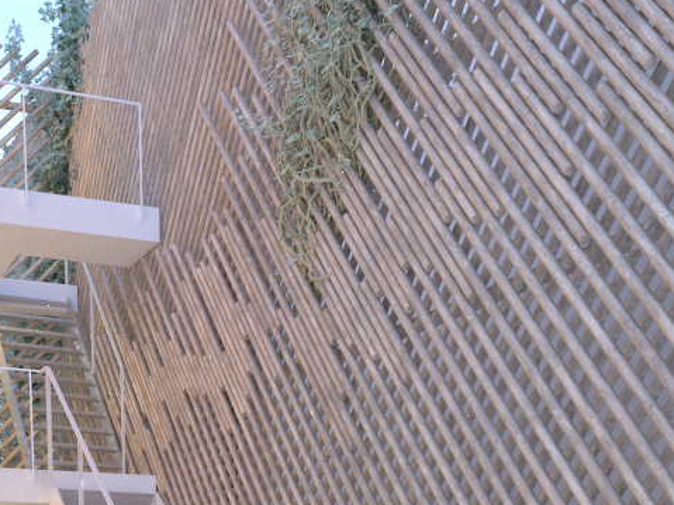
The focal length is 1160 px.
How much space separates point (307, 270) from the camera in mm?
4908

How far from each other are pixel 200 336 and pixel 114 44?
7.86 feet

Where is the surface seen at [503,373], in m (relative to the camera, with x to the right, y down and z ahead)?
(0.48, 0.32, 3.53)

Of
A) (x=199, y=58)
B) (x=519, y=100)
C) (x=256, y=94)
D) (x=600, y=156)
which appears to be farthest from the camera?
(x=199, y=58)

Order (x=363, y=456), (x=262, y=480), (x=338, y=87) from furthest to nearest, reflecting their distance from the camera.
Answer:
(x=262, y=480) > (x=338, y=87) > (x=363, y=456)

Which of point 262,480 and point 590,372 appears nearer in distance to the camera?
point 590,372

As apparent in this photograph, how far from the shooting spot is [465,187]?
153 inches

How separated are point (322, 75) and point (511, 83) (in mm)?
1246

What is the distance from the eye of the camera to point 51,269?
8309mm

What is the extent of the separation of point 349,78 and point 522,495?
1.79 meters

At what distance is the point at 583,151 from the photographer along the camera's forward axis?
11.5 feet

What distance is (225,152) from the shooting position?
576cm

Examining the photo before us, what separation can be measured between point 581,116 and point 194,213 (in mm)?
3090

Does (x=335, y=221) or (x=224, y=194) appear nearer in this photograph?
(x=335, y=221)

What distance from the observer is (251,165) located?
5.62 metres

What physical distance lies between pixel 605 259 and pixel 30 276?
19.9 feet

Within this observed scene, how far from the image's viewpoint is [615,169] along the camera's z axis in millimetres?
3368

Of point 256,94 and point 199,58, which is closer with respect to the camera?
point 256,94

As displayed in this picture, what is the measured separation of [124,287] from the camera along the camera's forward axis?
7059mm

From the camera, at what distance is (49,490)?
234 inches

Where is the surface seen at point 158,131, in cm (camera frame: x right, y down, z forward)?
(-91, -55, 684)

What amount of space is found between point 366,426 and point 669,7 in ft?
5.39

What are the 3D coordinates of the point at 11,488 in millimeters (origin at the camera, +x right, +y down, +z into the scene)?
(-1655, 1100, 6008)
